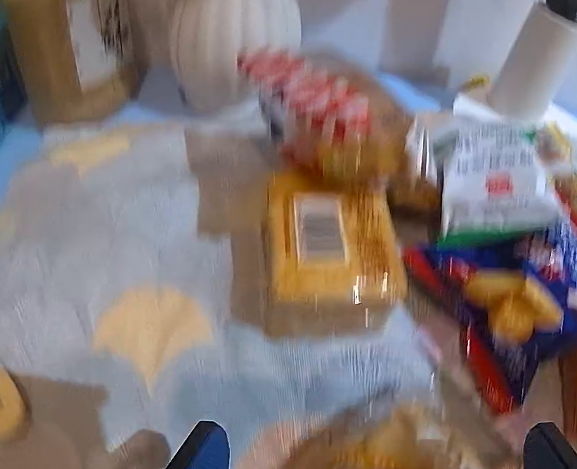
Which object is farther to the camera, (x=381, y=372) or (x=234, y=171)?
(x=234, y=171)

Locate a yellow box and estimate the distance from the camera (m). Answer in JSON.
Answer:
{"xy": [329, 244], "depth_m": 0.177}

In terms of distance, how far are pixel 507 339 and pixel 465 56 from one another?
0.285m

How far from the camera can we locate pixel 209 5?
0.234m

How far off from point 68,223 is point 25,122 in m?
0.163

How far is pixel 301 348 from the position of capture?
182 millimetres

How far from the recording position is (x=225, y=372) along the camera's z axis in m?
0.174

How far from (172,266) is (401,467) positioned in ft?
0.462

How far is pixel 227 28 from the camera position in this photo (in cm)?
24.3

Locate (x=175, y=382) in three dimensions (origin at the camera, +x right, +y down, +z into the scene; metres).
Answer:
(-0.049, 0.060, 0.170)

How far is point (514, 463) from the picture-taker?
14.6cm

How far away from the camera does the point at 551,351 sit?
15.2 centimetres

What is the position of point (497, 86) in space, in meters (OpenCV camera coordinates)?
(0.160, -0.126, 0.306)

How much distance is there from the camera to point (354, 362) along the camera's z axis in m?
0.178

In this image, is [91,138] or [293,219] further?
[91,138]

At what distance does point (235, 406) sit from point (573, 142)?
0.304 metres

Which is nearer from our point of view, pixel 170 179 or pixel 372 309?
pixel 372 309

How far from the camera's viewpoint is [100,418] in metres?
0.158
